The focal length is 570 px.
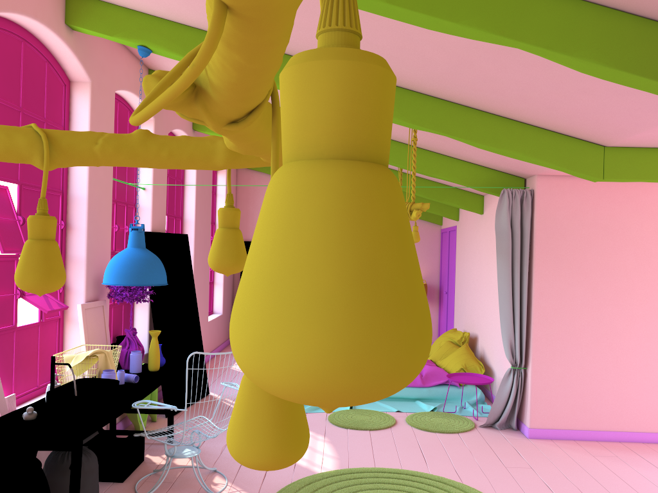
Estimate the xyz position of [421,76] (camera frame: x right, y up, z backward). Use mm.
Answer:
(695, 1330, -4292)

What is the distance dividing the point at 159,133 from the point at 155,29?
8.56 ft

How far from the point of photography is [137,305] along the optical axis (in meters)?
7.05

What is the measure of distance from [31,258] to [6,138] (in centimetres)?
26

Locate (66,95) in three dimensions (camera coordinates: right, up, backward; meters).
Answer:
(-2.40, 1.44, -5.21)

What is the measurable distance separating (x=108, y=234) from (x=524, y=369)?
478 centimetres

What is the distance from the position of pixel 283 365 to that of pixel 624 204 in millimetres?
6919

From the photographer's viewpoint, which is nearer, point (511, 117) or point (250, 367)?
point (250, 367)

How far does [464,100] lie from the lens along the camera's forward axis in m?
4.54

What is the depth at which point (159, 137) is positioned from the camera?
134 centimetres

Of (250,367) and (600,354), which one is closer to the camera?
(250,367)

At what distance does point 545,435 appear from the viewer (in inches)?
248

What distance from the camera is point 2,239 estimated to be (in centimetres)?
422

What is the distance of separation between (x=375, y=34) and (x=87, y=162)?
289 cm

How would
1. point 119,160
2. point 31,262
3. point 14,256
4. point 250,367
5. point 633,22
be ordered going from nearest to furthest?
point 250,367 → point 31,262 → point 119,160 → point 633,22 → point 14,256

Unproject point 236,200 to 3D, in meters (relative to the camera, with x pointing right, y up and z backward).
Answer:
(-2.02, 1.15, -12.46)

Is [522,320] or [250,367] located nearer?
[250,367]

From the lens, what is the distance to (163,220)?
748 cm

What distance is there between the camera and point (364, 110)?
0.87 ft

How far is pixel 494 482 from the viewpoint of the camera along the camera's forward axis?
16.6 feet

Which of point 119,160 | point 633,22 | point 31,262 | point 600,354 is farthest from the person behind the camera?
point 600,354

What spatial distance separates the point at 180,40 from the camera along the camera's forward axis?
4716 mm

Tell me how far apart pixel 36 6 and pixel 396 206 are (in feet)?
16.3
